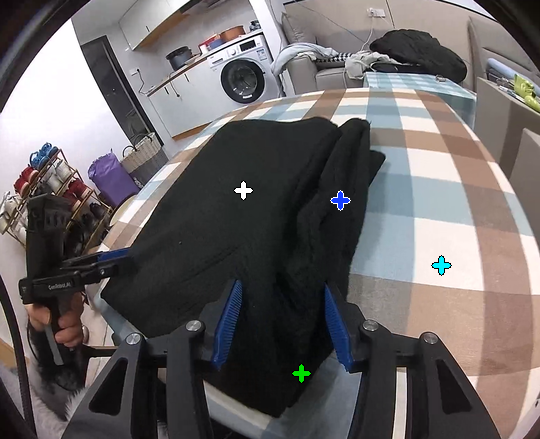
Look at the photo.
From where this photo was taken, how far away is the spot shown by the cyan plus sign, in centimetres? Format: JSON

{"value_cm": 11.5}

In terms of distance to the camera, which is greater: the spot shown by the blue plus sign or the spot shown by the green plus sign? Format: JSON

{"value": "spot shown by the blue plus sign"}

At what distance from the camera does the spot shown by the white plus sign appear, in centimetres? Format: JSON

{"value_cm": 21.4}

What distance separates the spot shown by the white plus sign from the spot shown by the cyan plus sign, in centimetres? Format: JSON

{"value_cm": 19.5}

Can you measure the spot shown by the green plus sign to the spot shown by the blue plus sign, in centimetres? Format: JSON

{"value_cm": 12.4}

